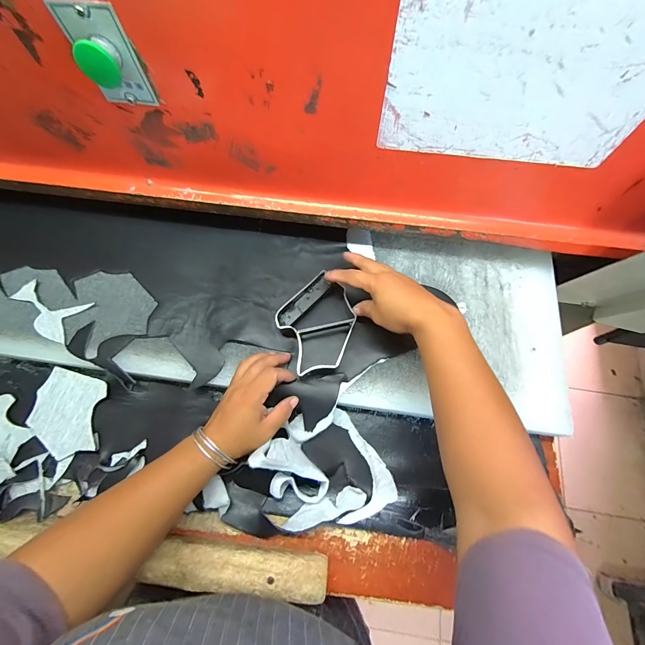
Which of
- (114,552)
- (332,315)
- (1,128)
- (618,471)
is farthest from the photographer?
(618,471)

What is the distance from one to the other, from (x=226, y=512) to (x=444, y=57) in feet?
1.730

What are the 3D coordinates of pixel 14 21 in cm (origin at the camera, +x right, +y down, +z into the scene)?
(-28.5, -27.9, 29.8)

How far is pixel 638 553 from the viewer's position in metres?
1.230

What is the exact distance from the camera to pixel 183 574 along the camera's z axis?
351 mm

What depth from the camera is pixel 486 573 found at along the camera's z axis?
24.6 centimetres

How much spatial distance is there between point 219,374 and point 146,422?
0.394ft

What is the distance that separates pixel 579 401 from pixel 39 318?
1.877 meters

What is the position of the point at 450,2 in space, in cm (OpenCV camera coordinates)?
(9.8, -24.5, 24.2)

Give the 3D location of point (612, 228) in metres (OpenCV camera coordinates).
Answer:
(0.391, -0.127, 0.427)

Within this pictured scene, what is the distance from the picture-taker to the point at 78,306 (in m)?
0.481

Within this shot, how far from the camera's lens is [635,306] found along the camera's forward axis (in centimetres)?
48.4

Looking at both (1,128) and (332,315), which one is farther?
(1,128)

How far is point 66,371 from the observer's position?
0.484 metres

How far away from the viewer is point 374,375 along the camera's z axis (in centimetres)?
44.9

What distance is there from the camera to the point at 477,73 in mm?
286

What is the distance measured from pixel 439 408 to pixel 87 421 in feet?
1.513

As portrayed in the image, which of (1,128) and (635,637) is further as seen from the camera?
(635,637)

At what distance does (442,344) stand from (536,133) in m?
0.240

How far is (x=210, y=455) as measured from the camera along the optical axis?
364mm

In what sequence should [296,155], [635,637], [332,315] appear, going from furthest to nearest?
[635,637]
[332,315]
[296,155]

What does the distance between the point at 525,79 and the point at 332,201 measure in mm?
251

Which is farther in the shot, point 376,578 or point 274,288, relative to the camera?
point 274,288
